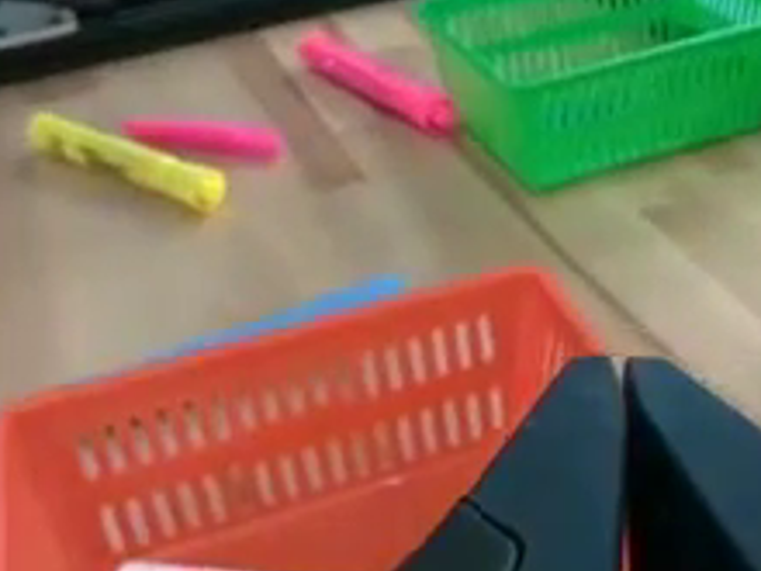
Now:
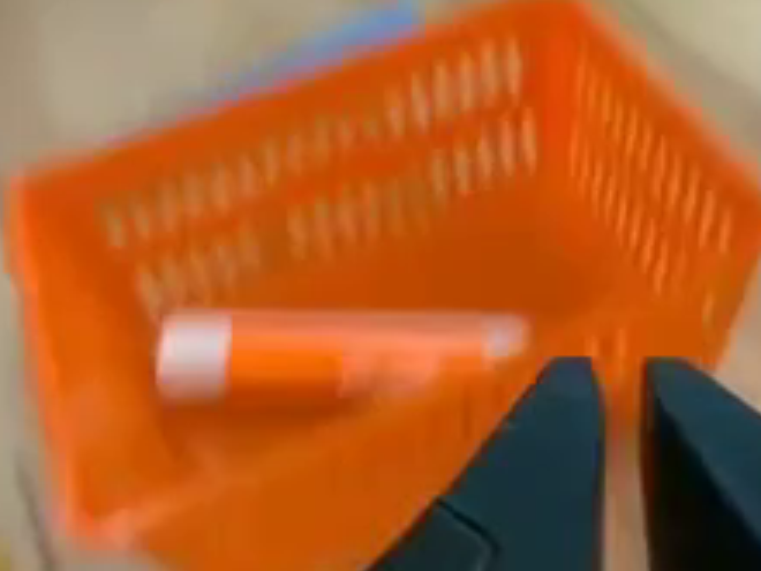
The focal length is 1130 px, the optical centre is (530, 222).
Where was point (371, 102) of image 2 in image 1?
[350, 360]
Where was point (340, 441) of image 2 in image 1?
out of view
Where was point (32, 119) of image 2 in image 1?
[29, 354]
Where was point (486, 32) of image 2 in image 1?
[463, 302]
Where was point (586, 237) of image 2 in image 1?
hidden
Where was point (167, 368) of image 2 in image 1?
out of view
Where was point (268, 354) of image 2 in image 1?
out of view
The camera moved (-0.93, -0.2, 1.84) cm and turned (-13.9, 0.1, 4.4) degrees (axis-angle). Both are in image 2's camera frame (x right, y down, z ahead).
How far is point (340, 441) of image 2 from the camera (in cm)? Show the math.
In image 1: out of view, so can't triangulate
Depth ≈ 21.3 cm
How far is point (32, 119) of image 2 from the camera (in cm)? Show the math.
In image 1: (29, 354)
Lens distortion: small
Without the rotation = (29, 354) rotated by (13.9, -0.1, -4.4) degrees = (29, 117)
Shift in x = 29 - 32 = -3 px, too small to triangulate
Depth ≈ 38.3 cm
